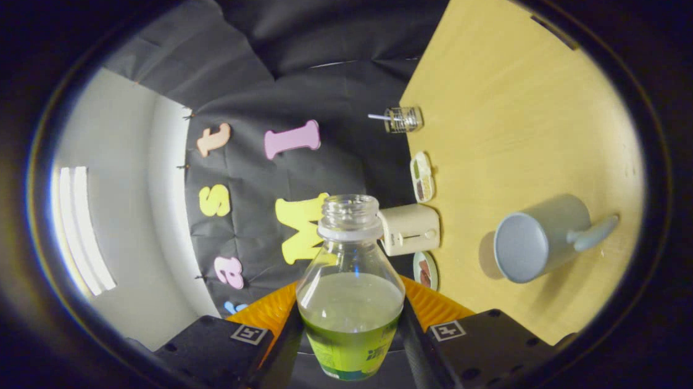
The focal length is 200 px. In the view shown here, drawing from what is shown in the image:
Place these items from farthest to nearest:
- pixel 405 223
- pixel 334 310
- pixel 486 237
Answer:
1. pixel 405 223
2. pixel 486 237
3. pixel 334 310

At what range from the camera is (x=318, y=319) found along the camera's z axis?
88 mm

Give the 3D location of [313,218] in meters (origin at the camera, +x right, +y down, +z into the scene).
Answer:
(-0.142, 0.119, 0.851)

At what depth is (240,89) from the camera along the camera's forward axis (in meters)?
0.84

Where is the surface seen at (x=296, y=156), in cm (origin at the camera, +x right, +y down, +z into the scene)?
(-22.1, -19.4, 84.6)

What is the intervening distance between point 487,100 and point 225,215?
1.16 m

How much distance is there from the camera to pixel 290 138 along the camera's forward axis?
0.85 meters

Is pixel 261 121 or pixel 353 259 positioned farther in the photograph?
pixel 261 121

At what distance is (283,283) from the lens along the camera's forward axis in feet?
2.87

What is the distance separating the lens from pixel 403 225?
482mm

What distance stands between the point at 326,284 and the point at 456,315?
7.6 cm

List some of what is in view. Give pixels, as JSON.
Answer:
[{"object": "light wood bench", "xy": [525, 114]}]

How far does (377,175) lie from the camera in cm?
79.6

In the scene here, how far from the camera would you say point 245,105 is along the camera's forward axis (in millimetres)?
877

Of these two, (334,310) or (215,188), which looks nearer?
(334,310)

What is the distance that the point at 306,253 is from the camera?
2.818ft

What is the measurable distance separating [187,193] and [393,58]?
146.2 cm

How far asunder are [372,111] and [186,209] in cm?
125.4
